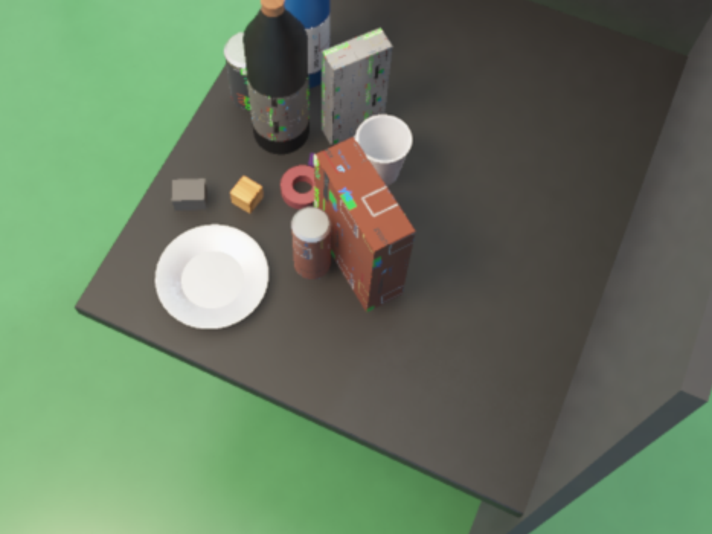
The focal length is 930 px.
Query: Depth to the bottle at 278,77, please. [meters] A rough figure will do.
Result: 1.3 m
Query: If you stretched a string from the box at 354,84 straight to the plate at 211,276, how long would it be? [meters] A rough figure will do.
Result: 0.3 m
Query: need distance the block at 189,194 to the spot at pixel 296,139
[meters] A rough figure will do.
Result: 0.2 m
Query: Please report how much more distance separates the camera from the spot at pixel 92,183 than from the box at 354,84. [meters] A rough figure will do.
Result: 0.9 m
